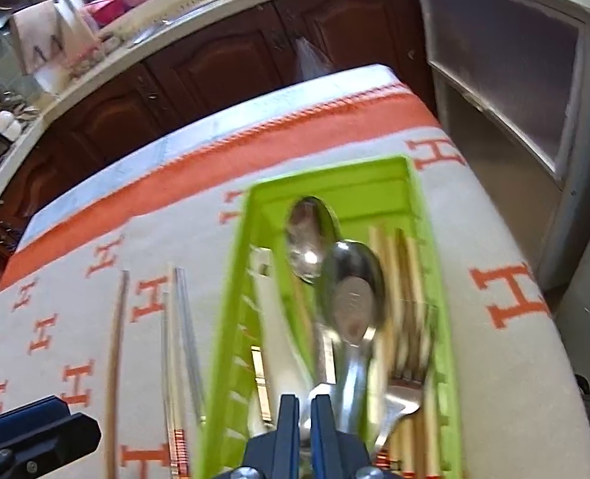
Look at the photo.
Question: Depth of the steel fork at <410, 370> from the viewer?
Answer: 16.6 cm

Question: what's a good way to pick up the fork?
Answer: grip it by the handle

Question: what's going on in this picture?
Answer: a green tray holding spoons, a fork and chopsticks sits on a white and orange cloth with letter h shapes, with more sticks lying to its left and dark wooden cabinets behind.

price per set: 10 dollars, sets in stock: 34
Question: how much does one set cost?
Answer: one set costs 10 dollars.

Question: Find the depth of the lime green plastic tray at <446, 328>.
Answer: 14.6 cm

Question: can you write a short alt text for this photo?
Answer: a robot gripper reaches toward a tray of cutlery on a patterned tablecloth.

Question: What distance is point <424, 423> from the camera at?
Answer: 15.5 cm

